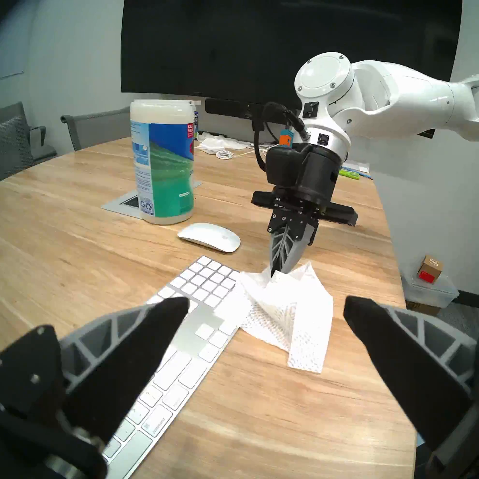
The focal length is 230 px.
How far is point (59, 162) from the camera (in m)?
0.684
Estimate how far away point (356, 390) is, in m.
0.225
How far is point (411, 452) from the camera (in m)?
0.170
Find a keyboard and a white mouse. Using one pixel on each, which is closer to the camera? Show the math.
Keyboard: at (203, 335), depth ≈ 25.3 cm
White mouse: at (209, 235), depth ≈ 40.4 cm
Comparison: 25.3 < 40.4
Answer: keyboard
